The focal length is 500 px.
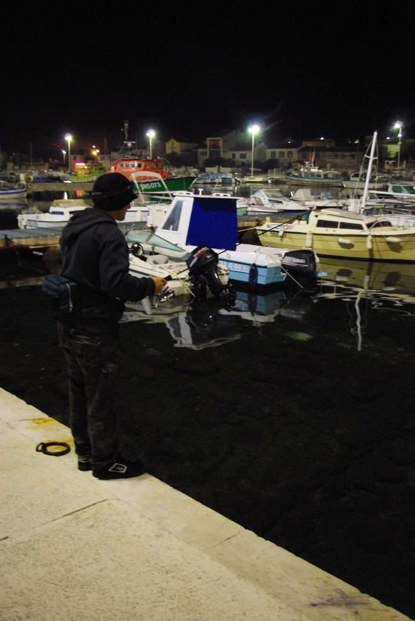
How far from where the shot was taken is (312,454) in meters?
6.24

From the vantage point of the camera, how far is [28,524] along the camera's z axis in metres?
3.23

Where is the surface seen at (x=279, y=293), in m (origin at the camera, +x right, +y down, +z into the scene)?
(2.39, -0.55, 16.47)

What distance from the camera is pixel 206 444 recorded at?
640 cm

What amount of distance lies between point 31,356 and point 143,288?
685cm

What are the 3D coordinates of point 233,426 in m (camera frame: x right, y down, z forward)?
(0.36, 1.62, 6.92)

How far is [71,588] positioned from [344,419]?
17.6ft

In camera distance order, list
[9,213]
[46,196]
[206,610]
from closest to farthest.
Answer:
[206,610], [9,213], [46,196]

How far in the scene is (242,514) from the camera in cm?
500

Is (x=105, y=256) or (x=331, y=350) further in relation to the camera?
(x=331, y=350)

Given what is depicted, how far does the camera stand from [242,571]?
9.62ft

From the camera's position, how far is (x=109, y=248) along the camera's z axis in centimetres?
358

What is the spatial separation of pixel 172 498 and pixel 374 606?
60.3 inches

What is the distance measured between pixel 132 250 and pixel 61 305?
1161 cm

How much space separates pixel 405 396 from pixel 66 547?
262 inches

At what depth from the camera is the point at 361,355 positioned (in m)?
10.4

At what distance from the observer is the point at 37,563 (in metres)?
2.85

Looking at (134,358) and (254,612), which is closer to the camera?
(254,612)

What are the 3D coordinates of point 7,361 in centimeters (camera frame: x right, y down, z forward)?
(-383, 97, 952)

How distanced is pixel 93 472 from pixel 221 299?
10002 millimetres

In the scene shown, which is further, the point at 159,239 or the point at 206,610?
the point at 159,239

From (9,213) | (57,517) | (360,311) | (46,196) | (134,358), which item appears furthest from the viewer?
(46,196)

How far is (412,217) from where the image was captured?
2662 centimetres
